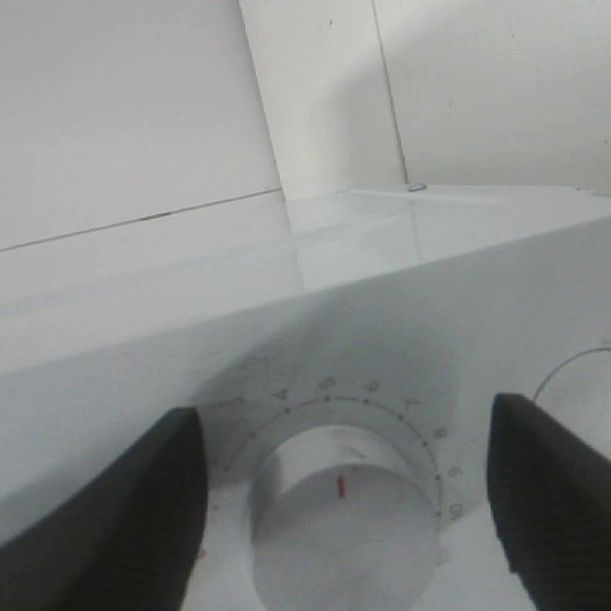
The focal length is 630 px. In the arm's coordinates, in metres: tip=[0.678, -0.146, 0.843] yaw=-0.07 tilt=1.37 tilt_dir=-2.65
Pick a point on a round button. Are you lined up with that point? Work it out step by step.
Round button: pixel (600, 409)
Where the gripper would land if lowered straight down: (332, 446)
Gap right in the picture ≈ 0.000 m
Gap up in the picture ≈ -0.013 m (measured parallel to the ground, though from here the point appears above the landing spot)
Picture right, in the arm's axes = (cos(yaw), sin(yaw)) = (cos(-0.07), sin(-0.07)) = (0.998, -0.070)
Picture up, in the arm's axes = (-sin(yaw), cos(yaw)) = (0.070, 0.998)
Move = gap right × picture right + gap up × picture up = 0.000 × (0.998, -0.070) + (-0.013) × (0.070, 0.998) = (-0.001, -0.013) m
New position = tip + move = (0.678, -0.146) + (-0.001, -0.013) = (0.677, -0.159) m
Length of the move = √((-0.001)² + (-0.013)²) = 0.013 m
Lined up (within 0.02 m)? 0.013 < 0.02, so yes
